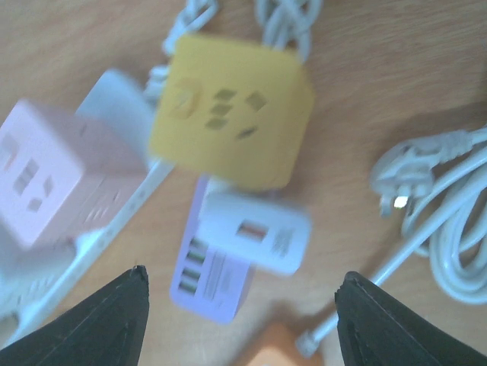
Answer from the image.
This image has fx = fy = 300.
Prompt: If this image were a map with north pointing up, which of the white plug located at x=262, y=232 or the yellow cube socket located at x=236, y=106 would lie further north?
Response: the yellow cube socket

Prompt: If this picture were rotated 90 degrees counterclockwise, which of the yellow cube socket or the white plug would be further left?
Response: the yellow cube socket

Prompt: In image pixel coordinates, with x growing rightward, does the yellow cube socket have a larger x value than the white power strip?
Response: yes

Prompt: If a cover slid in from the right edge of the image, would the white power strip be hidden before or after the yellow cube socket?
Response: after

